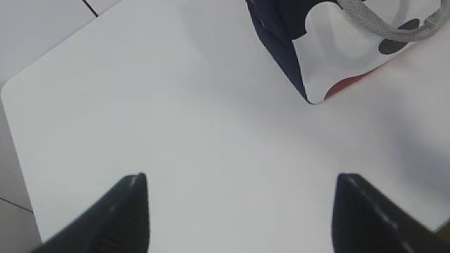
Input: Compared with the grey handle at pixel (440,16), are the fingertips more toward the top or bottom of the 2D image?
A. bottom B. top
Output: A.
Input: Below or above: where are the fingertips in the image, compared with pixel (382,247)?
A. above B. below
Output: A.
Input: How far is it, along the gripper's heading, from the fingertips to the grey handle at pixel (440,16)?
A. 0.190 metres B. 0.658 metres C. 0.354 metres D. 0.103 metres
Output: C.
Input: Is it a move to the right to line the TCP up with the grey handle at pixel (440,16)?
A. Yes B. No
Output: A.
